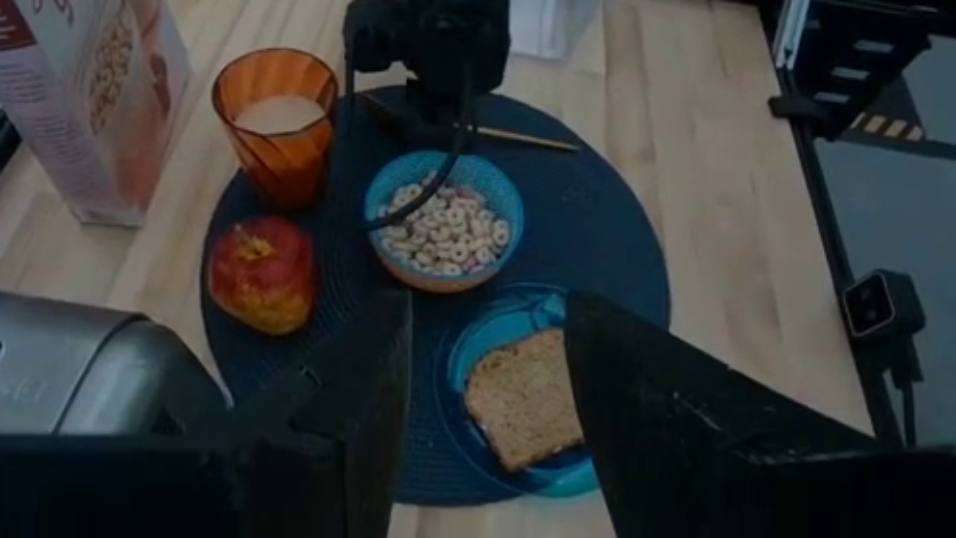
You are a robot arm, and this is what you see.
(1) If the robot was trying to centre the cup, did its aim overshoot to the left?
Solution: no
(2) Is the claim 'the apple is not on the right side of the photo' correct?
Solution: yes
